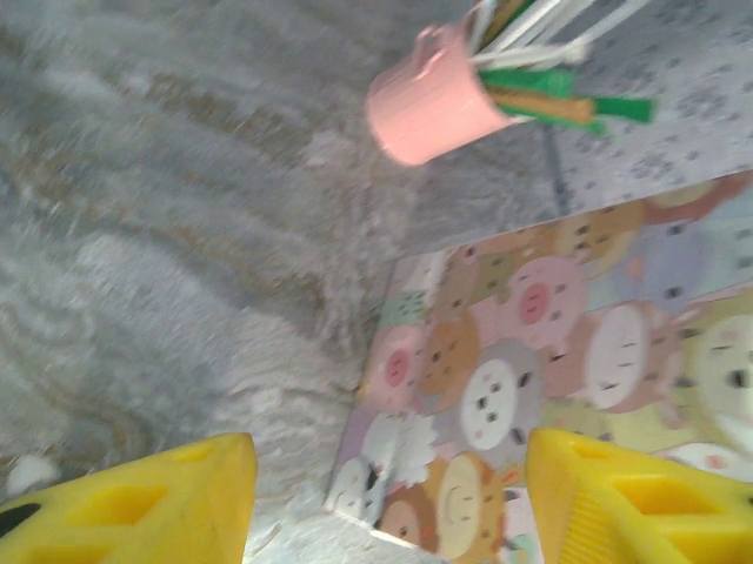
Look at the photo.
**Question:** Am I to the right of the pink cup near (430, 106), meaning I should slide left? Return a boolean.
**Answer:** False

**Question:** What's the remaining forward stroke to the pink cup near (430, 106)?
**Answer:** 0.33 m.

